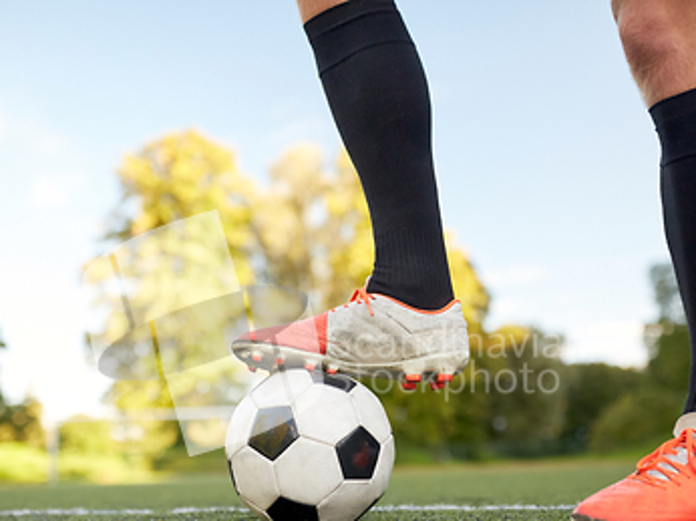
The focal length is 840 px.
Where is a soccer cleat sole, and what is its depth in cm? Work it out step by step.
Position in the image: (355, 369)
Edges: (234, 353), (459, 371)
Apparent size = √((459 − 234)² + (371 − 353)²) = 226 px
Physical size ≈ 28.6 cm
Distance = focal length × physical size / apparent size = 840 × 28.6 / 226 = 106.3 cm
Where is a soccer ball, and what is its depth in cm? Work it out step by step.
Position in the image: (310, 449)
Edges: (228, 443), (393, 453)
Apparent size = √((393 − 228)² + (453 − 443)²) = 165 px
Physical size ≈ 21.5 cm
Distance = focal length × physical size / apparent size = 840 × 21.5 / 165 = 109.5 cm
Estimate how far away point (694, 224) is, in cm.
99.6
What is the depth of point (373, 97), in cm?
102.6
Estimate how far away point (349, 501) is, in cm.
108.5
